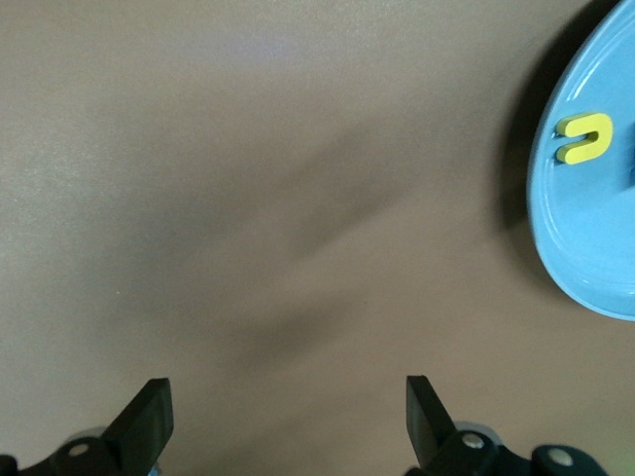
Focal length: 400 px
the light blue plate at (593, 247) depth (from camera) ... 0.233m
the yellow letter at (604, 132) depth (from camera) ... 0.199m
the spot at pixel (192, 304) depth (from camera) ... 0.236m
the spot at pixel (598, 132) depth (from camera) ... 0.199m
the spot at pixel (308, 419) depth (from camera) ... 0.282m
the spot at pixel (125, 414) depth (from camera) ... 0.121m
